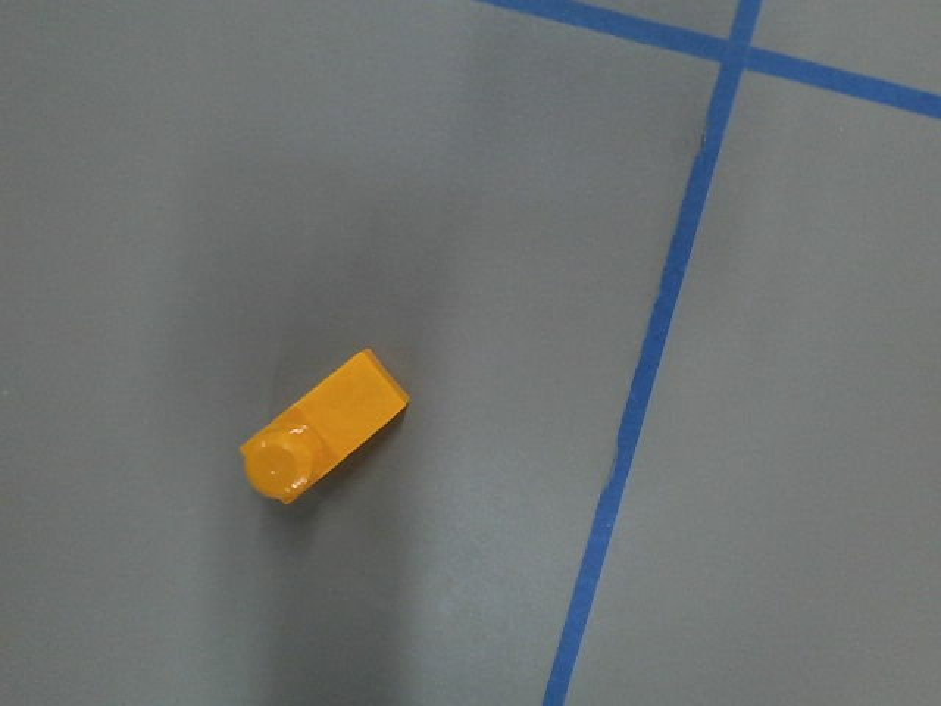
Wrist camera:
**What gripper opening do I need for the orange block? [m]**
0.031

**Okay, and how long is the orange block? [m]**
0.072

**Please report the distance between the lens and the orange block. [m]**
0.283

